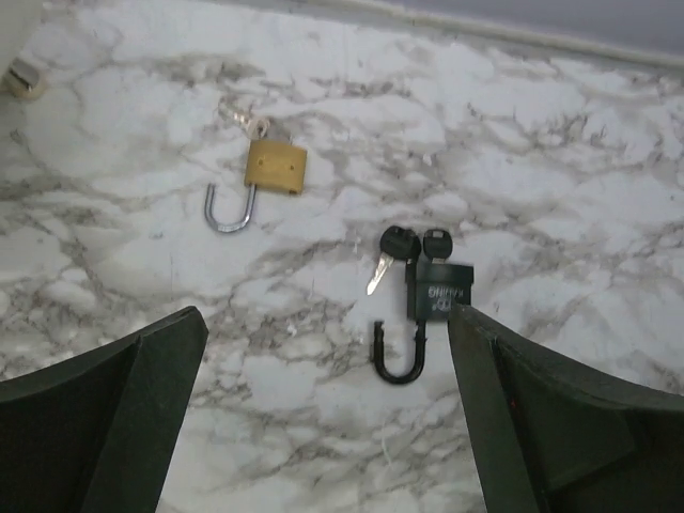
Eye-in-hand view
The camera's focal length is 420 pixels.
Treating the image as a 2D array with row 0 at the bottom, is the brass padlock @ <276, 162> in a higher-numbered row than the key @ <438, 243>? yes
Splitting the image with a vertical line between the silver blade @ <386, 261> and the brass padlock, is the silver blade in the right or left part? right
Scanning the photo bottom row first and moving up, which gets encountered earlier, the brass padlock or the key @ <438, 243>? the key
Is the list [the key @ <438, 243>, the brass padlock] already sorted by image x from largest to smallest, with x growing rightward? yes
